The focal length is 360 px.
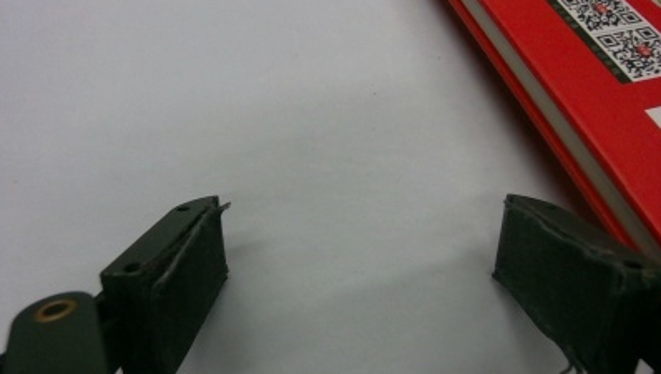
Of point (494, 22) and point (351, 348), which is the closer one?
point (351, 348)

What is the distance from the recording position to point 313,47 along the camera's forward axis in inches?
5.80

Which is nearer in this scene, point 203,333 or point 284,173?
point 203,333

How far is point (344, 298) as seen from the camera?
10.0 cm

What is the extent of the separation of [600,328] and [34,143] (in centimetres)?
16.6

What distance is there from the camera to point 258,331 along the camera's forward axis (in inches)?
3.78

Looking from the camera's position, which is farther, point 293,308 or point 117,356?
point 293,308

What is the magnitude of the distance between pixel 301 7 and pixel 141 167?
3.79 inches

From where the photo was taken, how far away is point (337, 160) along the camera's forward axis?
12.2 centimetres

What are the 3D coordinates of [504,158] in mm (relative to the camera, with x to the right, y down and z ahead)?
(59, -10, 122)

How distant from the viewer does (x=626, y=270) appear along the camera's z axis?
0.06m

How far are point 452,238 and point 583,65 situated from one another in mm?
65

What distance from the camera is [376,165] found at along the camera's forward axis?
12.1 centimetres

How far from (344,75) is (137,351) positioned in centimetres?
11.3

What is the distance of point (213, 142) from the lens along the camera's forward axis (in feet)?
0.41

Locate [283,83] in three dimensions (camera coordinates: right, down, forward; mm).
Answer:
(-18, -39, 138)

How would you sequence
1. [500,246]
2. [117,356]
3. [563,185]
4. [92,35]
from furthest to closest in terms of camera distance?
1. [92,35]
2. [563,185]
3. [500,246]
4. [117,356]

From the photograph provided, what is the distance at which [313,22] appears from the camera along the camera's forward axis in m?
0.15

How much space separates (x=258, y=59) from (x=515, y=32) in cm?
9.3

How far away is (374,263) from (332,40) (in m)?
0.10

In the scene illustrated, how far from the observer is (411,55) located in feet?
0.48

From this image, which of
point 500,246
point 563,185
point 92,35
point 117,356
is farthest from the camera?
point 92,35

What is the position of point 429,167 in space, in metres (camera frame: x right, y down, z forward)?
(0.033, -0.007, 0.121)
